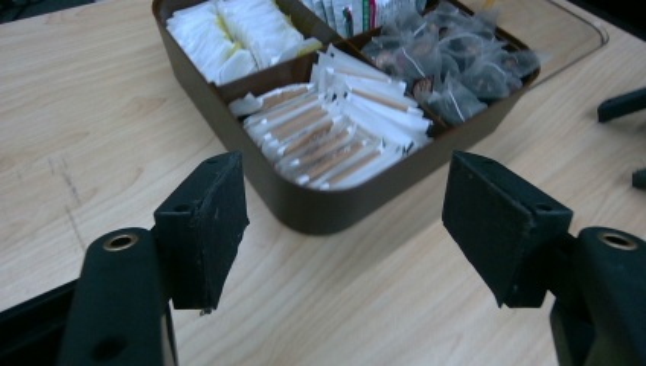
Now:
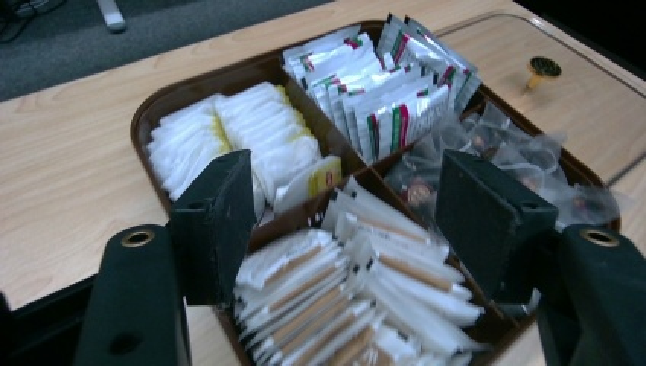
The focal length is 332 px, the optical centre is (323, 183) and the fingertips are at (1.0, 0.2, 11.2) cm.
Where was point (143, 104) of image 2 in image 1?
[155, 0]
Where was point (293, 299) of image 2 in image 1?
[285, 113]
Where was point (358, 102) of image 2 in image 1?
out of view
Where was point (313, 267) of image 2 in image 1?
[300, 98]
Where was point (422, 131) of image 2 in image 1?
[388, 19]
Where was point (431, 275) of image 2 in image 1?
[393, 101]
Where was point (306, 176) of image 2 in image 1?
[294, 51]
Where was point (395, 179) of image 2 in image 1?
[365, 52]
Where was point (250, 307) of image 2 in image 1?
[253, 119]
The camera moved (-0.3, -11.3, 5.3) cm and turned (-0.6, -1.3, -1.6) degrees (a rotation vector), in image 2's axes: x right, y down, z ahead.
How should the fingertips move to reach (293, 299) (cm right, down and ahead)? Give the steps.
Match in image 1: (285, 113)
Lens distortion: small
Corrected for the turn = (285, 113) rotated by (0.6, 1.3, 1.6) degrees = (295, 109)
Shift in y = 109 - 299 = -190 px
Pixels from centre = 109 - 183 = -74 px
Depth = (focal length × move down - pixels from centre × move ahead) / shift = (332 × (-11.3) - (-74) × 5.3) / (-190) = (-3751.6 - (-392.2)) / (-190) = -3359.4 / (-190) = 17.7 cm
Right of the camera = (x - centre x) × depth / focal length = (293 - 323) × 17.7 / 332 = -1.6 cm
Down from the camera = (y - centre y) × depth / focal length = (299 - 183) × 17.7 / 332 = 6.2 cm
Offset = (right, down, depth) - fingertips = (-1.6, 6.2, 17.7) - (1.0, 0.2, 11.2) = (-2.6, 6.0, 6.5) cm
Between the fingers? no
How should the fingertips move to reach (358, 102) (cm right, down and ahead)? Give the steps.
Match in image 1: out of view, so can't triangulate
Depth by eye ≈ 24.6 cm
Right of the camera = (x - centre x) × depth / focal length = (358 - 323) × 24.6 / 332 = 2.6 cm
Down from the camera = (y - centre y) × depth / focal length = (102 - 183) × 24.6 / 332 = -6.0 cm
Offset = (right, down, depth) - fingertips = (2.6, -6.0, 24.6) - (1.0, 0.2, 11.2) = (1.6, -6.2, 13.4) cm
Between the fingers? no
